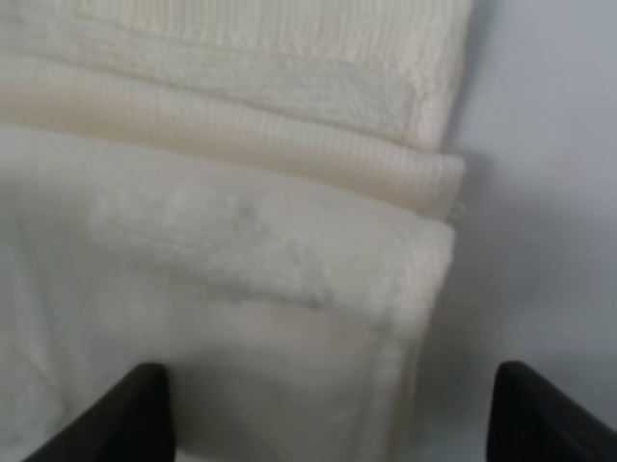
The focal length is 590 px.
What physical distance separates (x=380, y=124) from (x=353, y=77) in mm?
10

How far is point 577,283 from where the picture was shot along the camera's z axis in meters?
0.128

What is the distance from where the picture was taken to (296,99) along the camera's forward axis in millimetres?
111

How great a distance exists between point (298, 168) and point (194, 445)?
5.8 centimetres

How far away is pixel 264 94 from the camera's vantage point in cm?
11.1

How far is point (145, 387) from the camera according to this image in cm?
10.2

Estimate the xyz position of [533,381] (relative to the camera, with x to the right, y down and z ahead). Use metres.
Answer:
(0.037, 0.025, 0.100)

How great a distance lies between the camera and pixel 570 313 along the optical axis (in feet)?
0.429

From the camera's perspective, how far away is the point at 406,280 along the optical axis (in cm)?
9.3

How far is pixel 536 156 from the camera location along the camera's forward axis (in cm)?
11.8

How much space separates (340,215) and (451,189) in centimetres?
2.7

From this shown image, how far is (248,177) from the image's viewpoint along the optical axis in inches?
3.86

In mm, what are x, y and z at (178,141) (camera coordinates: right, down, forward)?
(-26, -18, 114)

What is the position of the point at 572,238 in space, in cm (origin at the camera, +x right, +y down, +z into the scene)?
(5.5, 0.1, 12.4)

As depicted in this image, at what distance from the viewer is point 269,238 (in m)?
0.094

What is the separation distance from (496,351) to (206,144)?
80mm
